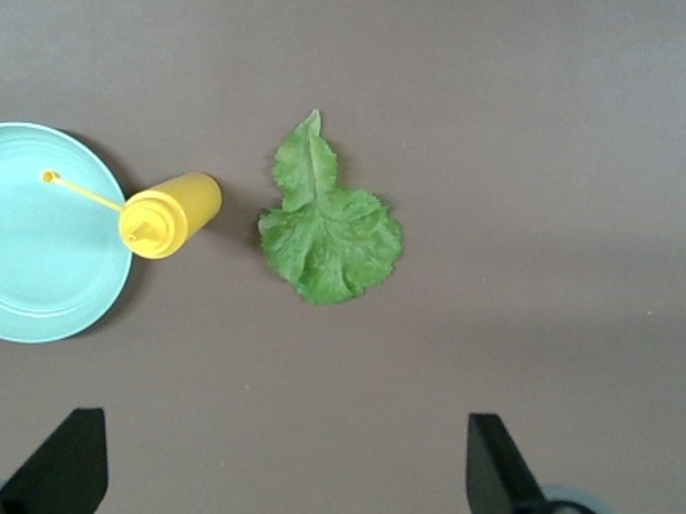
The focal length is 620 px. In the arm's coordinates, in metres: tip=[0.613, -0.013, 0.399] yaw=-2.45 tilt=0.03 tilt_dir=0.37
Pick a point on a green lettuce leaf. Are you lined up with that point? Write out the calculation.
Green lettuce leaf: pixel (334, 240)
Going straight down, the gripper lands at: (329, 223)
Error right in the image ≈ 0.004 m
Error up in the image ≈ -0.015 m
Image right, in the arm's axes = (cos(yaw), sin(yaw)) = (cos(-2.45), sin(-2.45)) = (-0.770, -0.638)
Image up, in the arm's axes = (-sin(yaw), cos(yaw)) = (0.638, -0.770)
Move = error right × image right + error up × image up = 0.004 × (-0.770, -0.638) + (-0.015) × (0.638, -0.770) = (-0.013, 0.009) m
Goal = tip + move = (0.613, -0.013) + (-0.013, 0.009) = (0.600, -0.004) m
Distance to move = √((-0.013)² + 0.009²) = 0.016 m
Lined up (within 0.02 m)? 0.016 < 0.02, so yes
